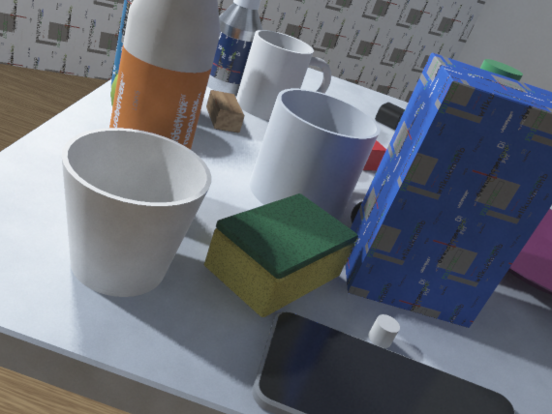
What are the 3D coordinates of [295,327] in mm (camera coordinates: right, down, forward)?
(12, 75, 340)

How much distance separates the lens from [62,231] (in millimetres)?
359

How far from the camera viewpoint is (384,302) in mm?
402

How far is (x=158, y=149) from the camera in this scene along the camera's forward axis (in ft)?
1.144

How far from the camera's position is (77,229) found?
301 millimetres

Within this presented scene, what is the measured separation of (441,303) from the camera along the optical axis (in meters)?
0.399

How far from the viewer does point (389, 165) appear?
1.277ft

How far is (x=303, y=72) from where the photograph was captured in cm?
61.8

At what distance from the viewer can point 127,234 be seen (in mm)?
292

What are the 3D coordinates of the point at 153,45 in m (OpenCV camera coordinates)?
(-0.075, -0.099, 0.334)

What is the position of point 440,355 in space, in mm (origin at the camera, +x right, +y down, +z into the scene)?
(111, 100, 374)

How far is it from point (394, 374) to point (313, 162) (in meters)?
0.175

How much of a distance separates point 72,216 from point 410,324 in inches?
9.47

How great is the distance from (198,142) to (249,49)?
16.9 cm

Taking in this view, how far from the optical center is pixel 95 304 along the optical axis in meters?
0.316

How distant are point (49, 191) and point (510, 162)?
313 millimetres
